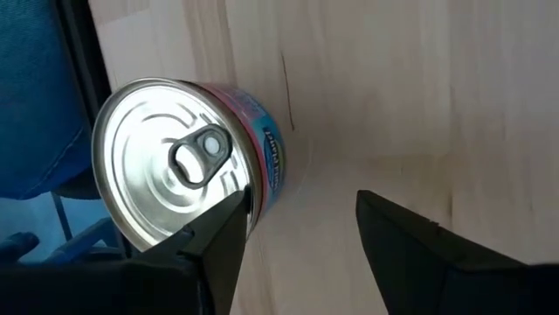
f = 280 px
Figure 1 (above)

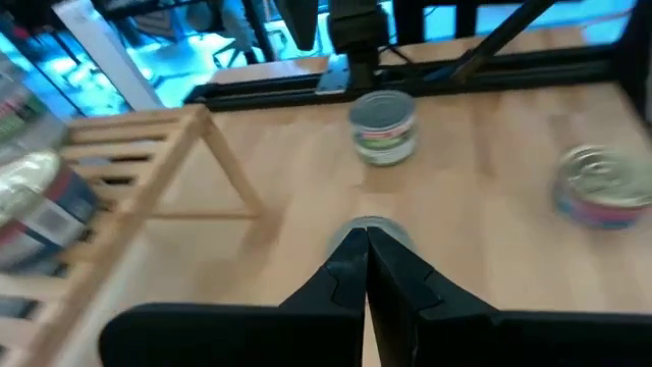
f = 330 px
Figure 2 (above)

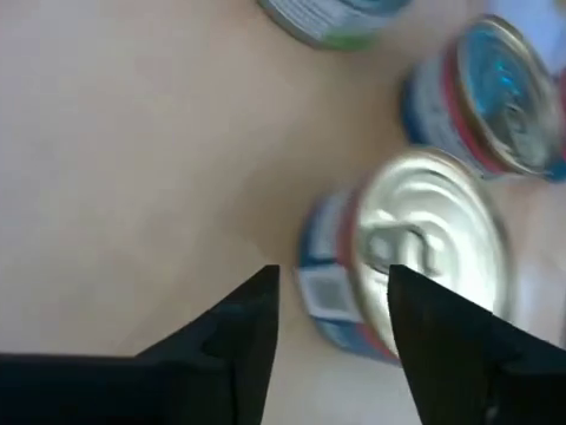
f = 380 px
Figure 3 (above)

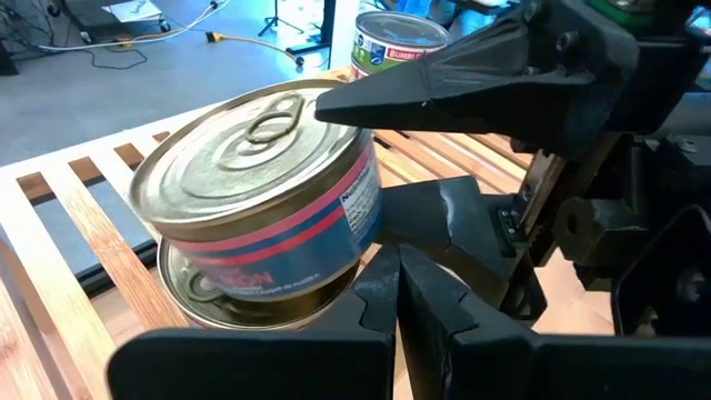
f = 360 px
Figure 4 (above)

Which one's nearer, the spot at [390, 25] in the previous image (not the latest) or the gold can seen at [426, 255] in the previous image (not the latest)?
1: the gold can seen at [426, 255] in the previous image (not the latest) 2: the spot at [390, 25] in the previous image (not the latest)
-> 1
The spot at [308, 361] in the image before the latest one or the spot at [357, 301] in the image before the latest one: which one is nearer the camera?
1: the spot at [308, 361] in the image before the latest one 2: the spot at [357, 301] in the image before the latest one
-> 2
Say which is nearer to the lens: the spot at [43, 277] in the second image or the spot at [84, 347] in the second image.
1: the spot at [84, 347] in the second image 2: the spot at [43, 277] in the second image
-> 2
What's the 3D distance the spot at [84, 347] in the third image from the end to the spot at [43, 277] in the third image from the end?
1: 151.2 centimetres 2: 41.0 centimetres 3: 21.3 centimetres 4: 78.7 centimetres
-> 3
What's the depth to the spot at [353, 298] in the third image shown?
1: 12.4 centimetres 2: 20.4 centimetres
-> 1
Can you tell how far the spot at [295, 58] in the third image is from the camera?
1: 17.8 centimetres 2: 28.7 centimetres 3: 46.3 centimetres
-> 1
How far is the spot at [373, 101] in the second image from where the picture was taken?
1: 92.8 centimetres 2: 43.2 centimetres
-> 2
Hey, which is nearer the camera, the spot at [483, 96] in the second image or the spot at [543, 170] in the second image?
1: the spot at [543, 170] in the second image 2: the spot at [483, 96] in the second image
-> 1
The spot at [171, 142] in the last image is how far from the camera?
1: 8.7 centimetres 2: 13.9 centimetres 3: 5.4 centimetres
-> 2
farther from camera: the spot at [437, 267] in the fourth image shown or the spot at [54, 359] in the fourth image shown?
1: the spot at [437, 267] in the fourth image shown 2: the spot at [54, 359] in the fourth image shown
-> 2
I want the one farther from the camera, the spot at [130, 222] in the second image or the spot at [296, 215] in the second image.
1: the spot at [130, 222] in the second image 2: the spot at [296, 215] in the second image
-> 2
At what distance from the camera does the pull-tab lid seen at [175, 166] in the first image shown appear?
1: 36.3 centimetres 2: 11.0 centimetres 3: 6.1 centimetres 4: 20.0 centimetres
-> 2
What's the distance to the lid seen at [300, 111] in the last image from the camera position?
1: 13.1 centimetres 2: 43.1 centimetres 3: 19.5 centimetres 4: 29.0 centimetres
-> 1
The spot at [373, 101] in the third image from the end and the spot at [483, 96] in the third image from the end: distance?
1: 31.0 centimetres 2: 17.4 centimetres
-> 2
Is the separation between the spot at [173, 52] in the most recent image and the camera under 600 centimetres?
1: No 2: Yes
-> 2
